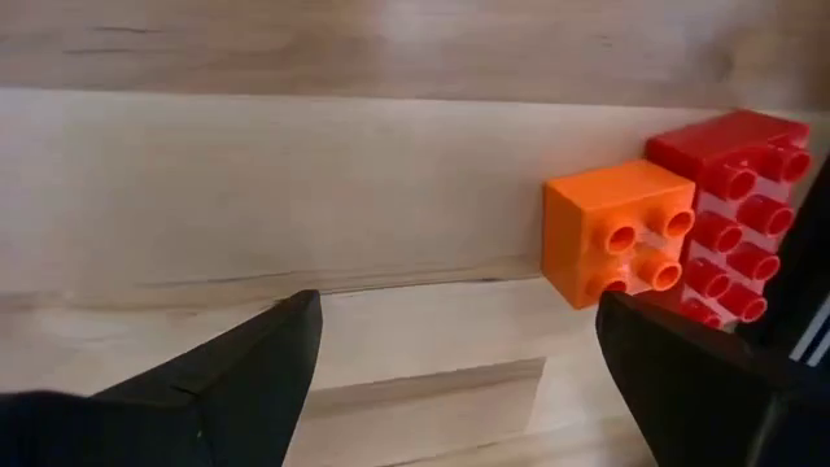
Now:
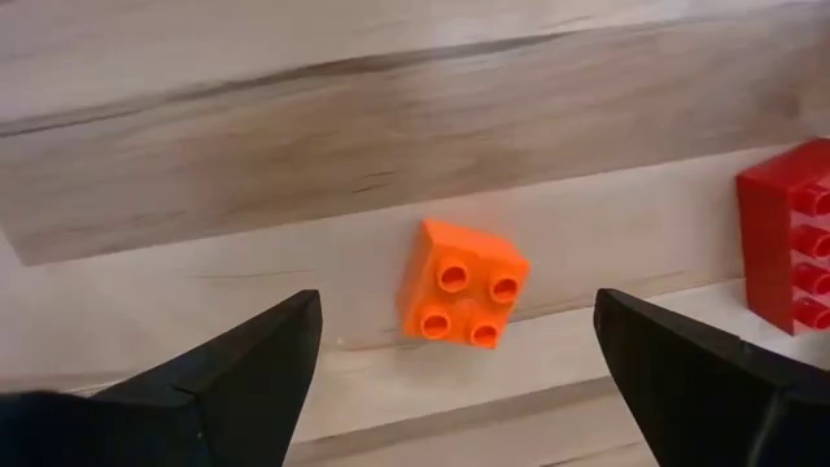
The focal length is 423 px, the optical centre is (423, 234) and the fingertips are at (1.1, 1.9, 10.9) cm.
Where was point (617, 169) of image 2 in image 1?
[503, 100]
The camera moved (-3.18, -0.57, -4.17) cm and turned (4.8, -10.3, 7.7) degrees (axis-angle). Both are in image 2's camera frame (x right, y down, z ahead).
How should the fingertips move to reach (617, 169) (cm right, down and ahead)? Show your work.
Match in image 1: (503, 100)
Lens distortion: small
Corrected for the turn = (503, 100) rotated by (-4.8, 10.3, -7.7) degrees = (565, 118)
Parallax in x = 565 - 617 = -52 px
Pixels from centre = 565 - 423 = 142 px
Depth = (focal length * move right - pixels from centre * move ahead) / parallax = (423 * (-3.18) - 142 * (-4.17)) / (-52) = (-1345.14 - (-592.14)) / (-52) = -753 / (-52) = 14.5 cm
Right of the camera = (x - centre x) * depth / focal length = (617 - 423) * 14.5 / 423 = 6.7 cm
Down from the camera = (y - centre y) * depth / focal length = (169 - 234) * 14.5 / 423 = -2.2 cm
Offset = (right, down, depth) - fingertips = (6.7, -2.2, 14.5) - (1.1, 1.9, 10.9) = (5.6, -4.1, 3.6) cm
Is that point where the fingertips would close? no
